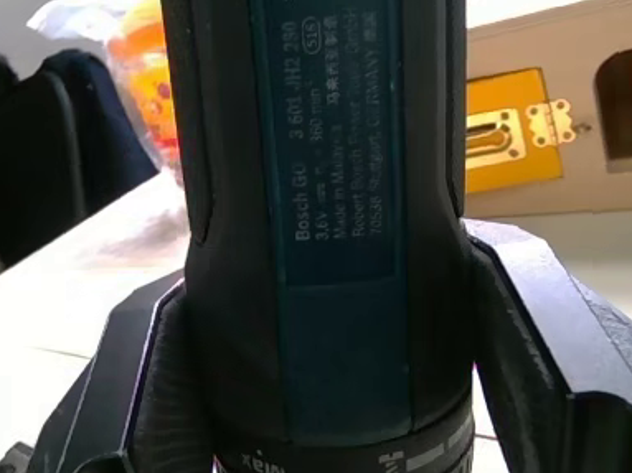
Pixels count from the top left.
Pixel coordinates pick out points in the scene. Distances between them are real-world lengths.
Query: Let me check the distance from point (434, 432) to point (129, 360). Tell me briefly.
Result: Somewhere around 0.038 meters.
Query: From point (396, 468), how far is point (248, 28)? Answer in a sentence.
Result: They're about 0.055 meters apart.
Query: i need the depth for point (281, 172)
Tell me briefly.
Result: Somewhere near 0.068 meters.
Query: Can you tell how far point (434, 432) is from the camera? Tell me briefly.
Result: Approximately 0.081 meters.
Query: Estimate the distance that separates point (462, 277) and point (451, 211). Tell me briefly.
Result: About 0.009 meters, straight-line.
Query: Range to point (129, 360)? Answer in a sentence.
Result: The camera is 0.069 meters from point (129, 360).
